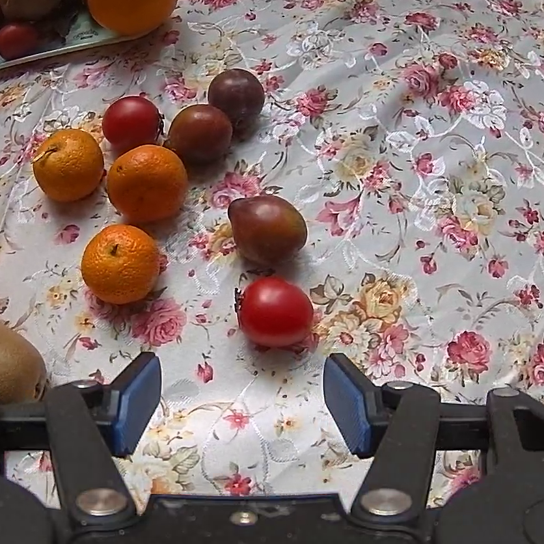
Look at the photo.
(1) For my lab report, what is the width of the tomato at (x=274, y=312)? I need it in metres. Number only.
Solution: 0.035
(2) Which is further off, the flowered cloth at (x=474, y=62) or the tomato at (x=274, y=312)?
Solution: flowered cloth
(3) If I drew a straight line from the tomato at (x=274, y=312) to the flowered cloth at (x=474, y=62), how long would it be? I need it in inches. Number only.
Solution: 9.5
